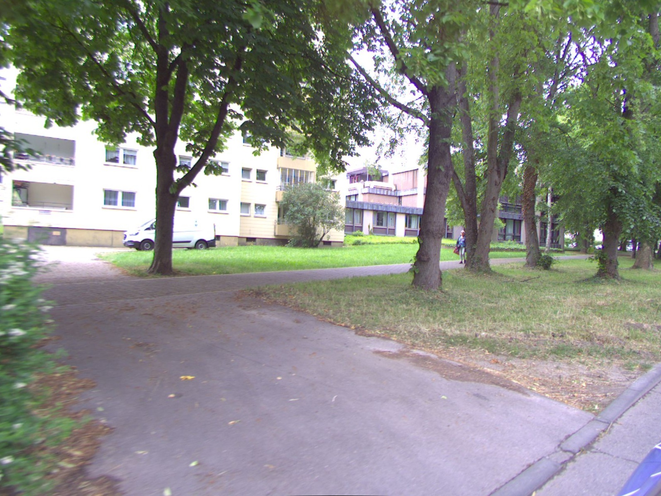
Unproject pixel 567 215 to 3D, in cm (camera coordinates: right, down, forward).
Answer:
(1212, -160, 2069)

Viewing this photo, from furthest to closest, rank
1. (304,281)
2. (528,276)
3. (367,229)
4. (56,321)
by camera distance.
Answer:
(367,229), (528,276), (304,281), (56,321)

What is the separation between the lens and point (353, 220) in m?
42.3

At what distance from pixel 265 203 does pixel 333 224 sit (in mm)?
5713

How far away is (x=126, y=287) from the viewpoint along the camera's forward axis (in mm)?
9193

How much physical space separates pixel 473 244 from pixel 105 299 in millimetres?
12458

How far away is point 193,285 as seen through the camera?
9.90 meters

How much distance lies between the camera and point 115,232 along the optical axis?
26138mm

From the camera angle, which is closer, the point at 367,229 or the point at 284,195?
the point at 284,195

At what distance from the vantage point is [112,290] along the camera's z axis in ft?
28.3

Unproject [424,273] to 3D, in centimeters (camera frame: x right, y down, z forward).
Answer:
(221, 57, 952)

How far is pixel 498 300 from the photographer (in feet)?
29.5

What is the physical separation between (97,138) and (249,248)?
12.4 m

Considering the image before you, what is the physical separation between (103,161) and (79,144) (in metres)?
5.25

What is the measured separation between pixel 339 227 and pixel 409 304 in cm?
2753

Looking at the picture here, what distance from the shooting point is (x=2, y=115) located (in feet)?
12.8

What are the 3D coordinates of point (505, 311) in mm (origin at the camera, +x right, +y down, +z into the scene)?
(3153, 1097, 7311)

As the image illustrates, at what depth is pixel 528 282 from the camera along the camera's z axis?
1309 centimetres

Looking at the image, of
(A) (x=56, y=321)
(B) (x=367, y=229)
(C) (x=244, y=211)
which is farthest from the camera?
(B) (x=367, y=229)

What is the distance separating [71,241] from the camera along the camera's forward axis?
82.1ft

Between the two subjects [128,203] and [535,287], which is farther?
[128,203]

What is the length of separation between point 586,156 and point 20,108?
1494cm

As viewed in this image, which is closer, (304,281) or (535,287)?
(304,281)
